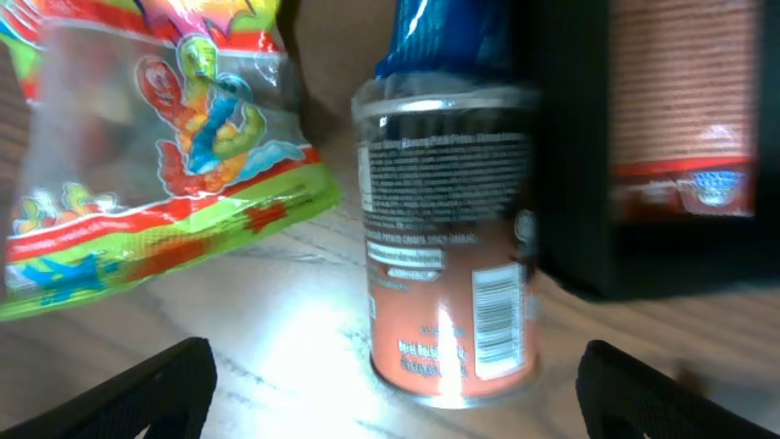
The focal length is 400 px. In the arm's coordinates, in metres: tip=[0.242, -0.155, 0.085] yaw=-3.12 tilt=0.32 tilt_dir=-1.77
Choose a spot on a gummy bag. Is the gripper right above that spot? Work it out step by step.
Gummy bag: at (174, 170)
Where the gripper would land: (381, 300)
Error right in the image ≈ -0.073 m
Error up in the image ≈ 0.044 m
Image right, in the arm's axes = (cos(yaw), sin(yaw)) = (cos(-3.12), sin(-3.12)) = (-1.000, -0.022)
Image up, in the arm's axes = (-sin(yaw), cos(yaw)) = (0.022, -1.000)
Move = error right · image right + error up · image up = -0.073 · (-1.000, -0.022) + 0.044 · (0.022, -1.000) = (0.074, -0.042) m
Target = tip + move = (0.242, -0.155) + (0.074, -0.042) = (0.316, -0.197) m
Distance to move = √(0.074² + (-0.042)²) = 0.085 m
Lined up (within 0.02 m)? 0.085 ≥ 0.02, so no
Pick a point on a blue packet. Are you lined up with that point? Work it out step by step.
Blue packet: at (451, 35)
Where the gripper would land: (381, 300)
Error right in the image ≈ 0.027 m
Error up in the image ≈ 0.094 m
Image right, in the arm's axes = (cos(yaw), sin(yaw)) = (cos(-3.12), sin(-3.12)) = (-1.000, -0.022)
Image up, in the arm's axes = (-sin(yaw), cos(yaw)) = (0.022, -1.000)
Move = error right · image right + error up · image up = 0.027 · (-1.000, -0.022) + 0.094 · (0.022, -1.000) = (-0.025, -0.095) m
Target = tip + move = (0.242, -0.155) + (-0.025, -0.095) = (0.217, -0.250) m
Distance to move = √((-0.025)² + (-0.095)²) = 0.098 m
Lined up (within 0.02 m)? 0.098 ≥ 0.02, so no
